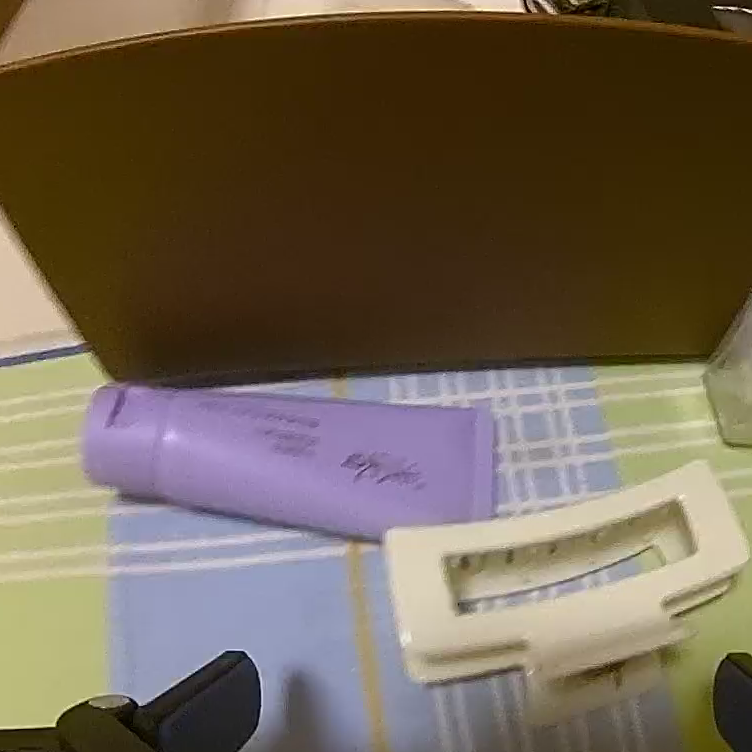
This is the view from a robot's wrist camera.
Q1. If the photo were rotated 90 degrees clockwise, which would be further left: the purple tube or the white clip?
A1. the white clip

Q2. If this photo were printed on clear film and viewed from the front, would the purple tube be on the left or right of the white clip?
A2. left

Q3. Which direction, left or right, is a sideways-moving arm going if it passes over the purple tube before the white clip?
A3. right

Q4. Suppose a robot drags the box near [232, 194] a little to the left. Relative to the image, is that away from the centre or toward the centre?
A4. away from the centre

